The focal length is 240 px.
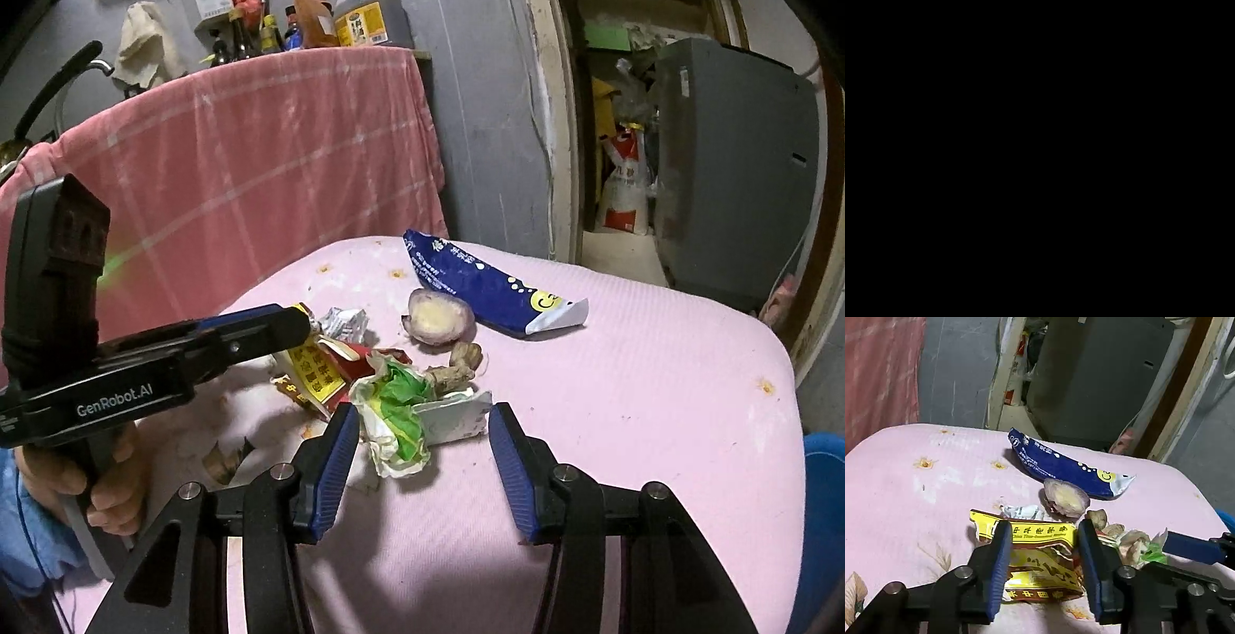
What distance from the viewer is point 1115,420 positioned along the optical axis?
1225 millimetres

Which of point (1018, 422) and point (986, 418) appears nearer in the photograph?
point (986, 418)

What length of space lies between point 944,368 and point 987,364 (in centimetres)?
11.3

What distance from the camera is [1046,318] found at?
4.167 feet

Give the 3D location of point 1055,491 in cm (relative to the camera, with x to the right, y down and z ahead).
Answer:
(1.3, 1.4, 20.1)

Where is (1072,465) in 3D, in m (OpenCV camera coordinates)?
(0.035, -0.011, 0.251)

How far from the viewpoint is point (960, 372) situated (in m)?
0.552

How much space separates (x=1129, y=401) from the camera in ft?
3.803

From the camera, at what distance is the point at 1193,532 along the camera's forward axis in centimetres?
22.3

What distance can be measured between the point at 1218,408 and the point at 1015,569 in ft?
3.388

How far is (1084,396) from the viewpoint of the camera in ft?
3.565

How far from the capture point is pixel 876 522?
0.129m

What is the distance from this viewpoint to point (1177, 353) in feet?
3.149

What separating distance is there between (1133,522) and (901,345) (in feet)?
1.369

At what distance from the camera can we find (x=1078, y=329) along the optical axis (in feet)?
3.086

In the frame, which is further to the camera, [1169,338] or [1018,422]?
[1018,422]

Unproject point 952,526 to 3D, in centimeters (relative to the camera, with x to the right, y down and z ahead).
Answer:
(-5.9, 3.5, 15.2)

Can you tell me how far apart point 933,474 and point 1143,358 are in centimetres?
118.4

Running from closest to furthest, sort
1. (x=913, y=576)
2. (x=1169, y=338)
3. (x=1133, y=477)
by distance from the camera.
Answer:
1. (x=913, y=576)
2. (x=1133, y=477)
3. (x=1169, y=338)

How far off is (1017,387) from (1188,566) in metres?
1.529

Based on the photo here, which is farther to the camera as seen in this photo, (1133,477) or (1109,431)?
(1109,431)

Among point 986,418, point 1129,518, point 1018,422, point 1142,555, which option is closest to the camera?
point 1142,555

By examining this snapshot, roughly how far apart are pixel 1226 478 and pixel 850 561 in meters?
1.044
